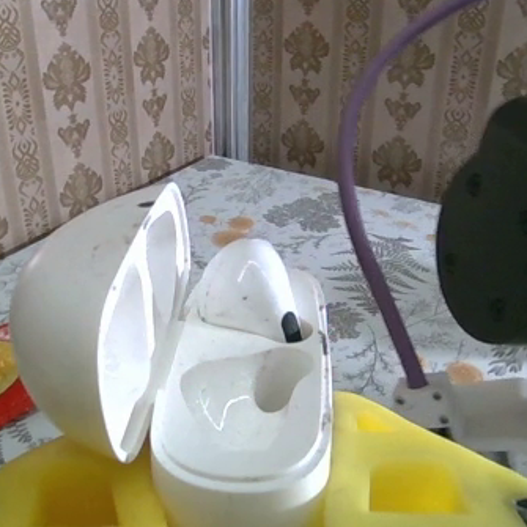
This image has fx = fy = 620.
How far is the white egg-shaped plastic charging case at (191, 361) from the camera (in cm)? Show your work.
Physical span ≈ 4.4 cm
Edge pixels: (74, 221), (318, 513)
Apparent span = √((318 − 74)² + (513 − 221)²) = 381 px
Distance from the camera = focal length × physical span ÷ apparent span = 620 × 4.4 ÷ 381 = 7.2 cm
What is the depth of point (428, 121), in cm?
77.4
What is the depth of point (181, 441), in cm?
6.5
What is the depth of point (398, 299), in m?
0.554
